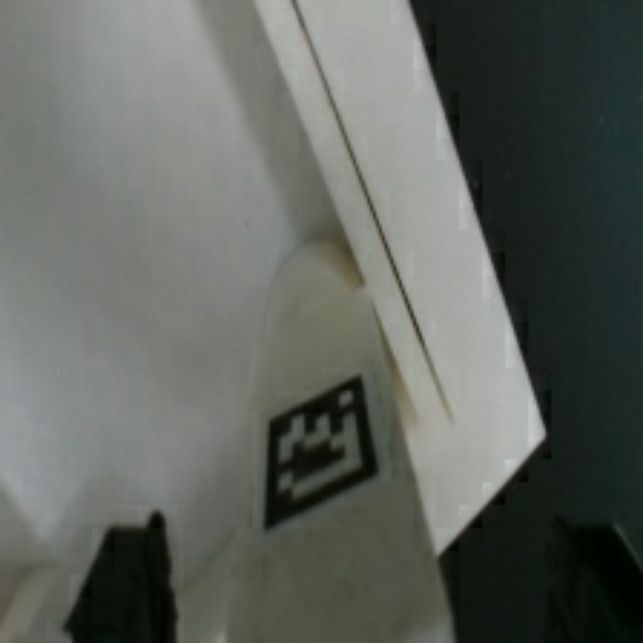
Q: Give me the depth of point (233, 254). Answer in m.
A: Roughly 0.139 m.
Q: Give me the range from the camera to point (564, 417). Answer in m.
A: Roughly 0.165 m.
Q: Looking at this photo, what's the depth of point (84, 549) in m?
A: Roughly 0.158 m.
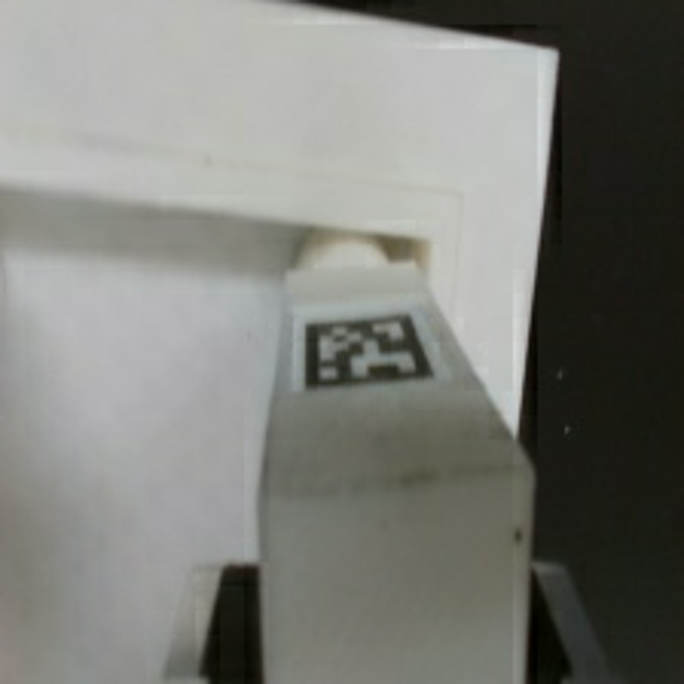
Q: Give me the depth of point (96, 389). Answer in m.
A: Roughly 0.149 m.
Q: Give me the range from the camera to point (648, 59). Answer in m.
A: Roughly 0.144 m.
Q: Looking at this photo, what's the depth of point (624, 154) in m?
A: Roughly 0.149 m.
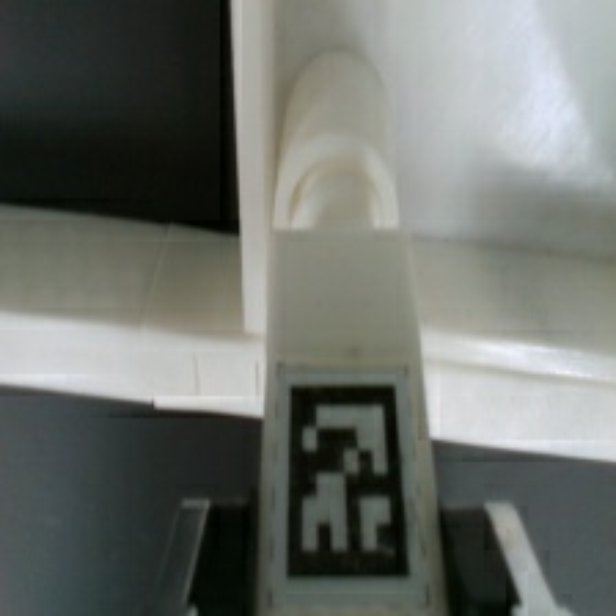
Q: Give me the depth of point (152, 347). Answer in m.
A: Roughly 0.138 m.
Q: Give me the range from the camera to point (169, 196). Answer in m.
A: Roughly 0.151 m.
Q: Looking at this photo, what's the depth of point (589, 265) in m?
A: Roughly 0.147 m.
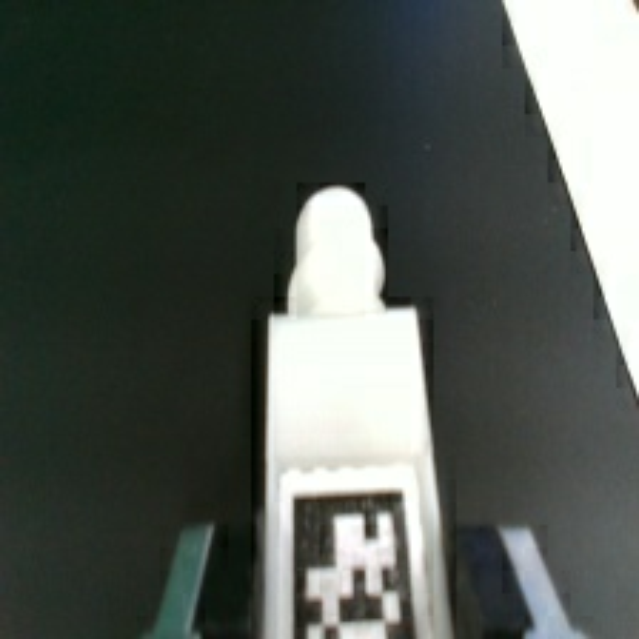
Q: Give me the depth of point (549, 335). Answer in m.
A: Roughly 0.126 m.
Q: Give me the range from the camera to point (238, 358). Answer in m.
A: Roughly 0.124 m.
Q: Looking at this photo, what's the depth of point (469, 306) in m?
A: Roughly 0.129 m.
